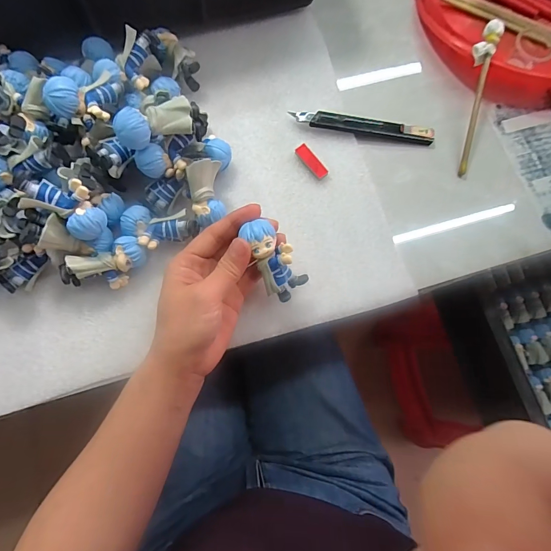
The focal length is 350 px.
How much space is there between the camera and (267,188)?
327 millimetres

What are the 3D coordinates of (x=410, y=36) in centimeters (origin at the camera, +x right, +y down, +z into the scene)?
(14.6, -25.9, 38.5)

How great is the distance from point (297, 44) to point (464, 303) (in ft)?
1.323

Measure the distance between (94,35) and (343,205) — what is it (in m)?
0.283

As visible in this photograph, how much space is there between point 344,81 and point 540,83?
205 mm

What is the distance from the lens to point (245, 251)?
249 millimetres

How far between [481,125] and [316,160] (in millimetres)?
179

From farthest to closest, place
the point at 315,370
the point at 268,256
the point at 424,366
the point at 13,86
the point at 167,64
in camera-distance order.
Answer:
the point at 424,366, the point at 315,370, the point at 167,64, the point at 13,86, the point at 268,256

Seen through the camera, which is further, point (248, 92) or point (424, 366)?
point (424, 366)

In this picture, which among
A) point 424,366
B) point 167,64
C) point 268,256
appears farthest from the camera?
point 424,366

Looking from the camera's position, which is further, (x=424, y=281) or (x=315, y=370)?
(x=315, y=370)

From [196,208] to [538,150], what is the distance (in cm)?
34.4

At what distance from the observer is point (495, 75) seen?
36.2cm

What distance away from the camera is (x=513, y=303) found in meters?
0.573

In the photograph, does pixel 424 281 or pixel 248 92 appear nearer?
pixel 424 281

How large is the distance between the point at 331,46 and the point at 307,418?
417mm

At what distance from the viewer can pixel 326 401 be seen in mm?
434

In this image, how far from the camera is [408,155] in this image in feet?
1.145

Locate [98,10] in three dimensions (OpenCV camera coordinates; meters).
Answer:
(-0.158, -0.236, 0.312)

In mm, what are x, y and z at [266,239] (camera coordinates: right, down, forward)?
(-6, -25, 252)

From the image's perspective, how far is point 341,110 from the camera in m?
0.349

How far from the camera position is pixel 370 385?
106.4cm

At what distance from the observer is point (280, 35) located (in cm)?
36.7
